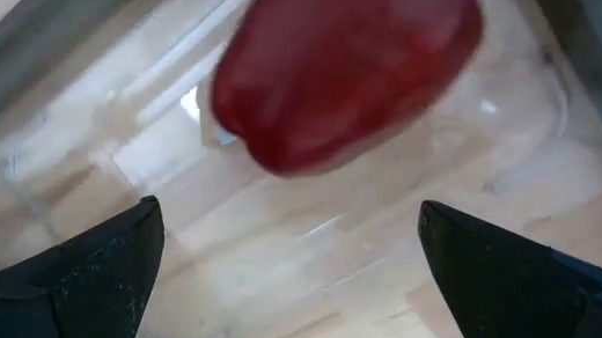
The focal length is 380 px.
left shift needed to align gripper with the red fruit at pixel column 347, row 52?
Nope.
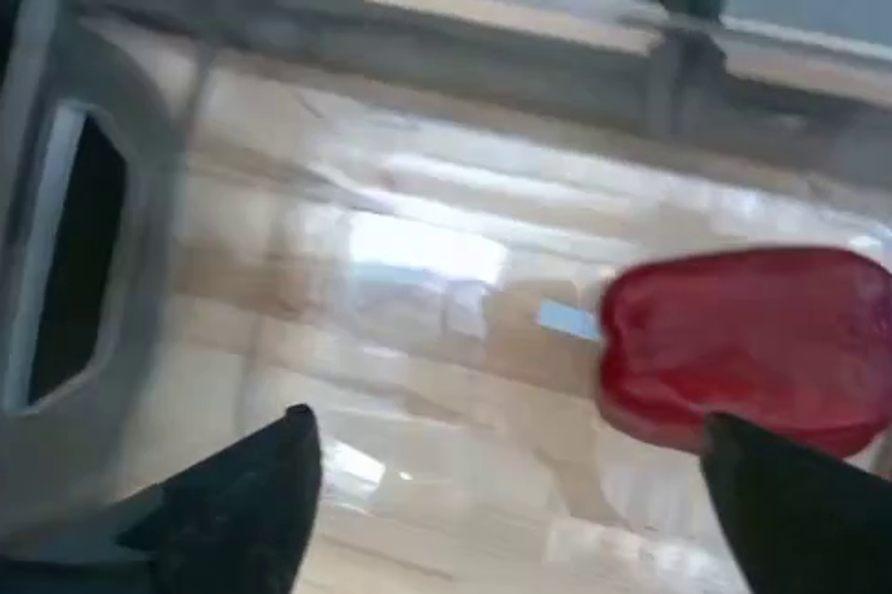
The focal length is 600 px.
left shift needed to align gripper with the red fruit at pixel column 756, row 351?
Nope.
